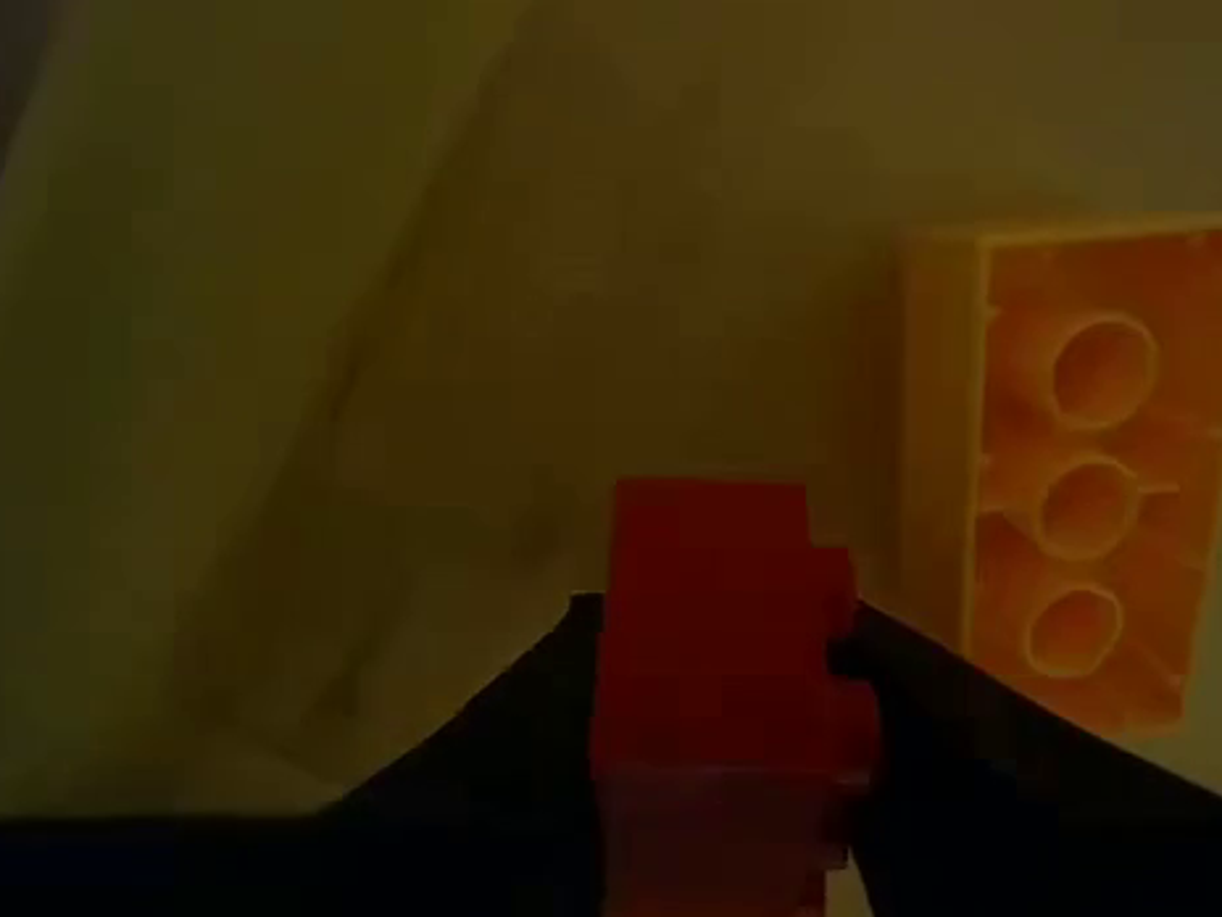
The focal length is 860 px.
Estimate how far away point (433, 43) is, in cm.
9.3
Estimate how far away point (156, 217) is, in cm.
9.3
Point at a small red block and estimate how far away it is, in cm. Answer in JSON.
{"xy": [717, 620], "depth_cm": 8.0}
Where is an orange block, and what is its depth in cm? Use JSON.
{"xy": [1086, 501], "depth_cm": 9.7}
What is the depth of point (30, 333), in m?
0.095
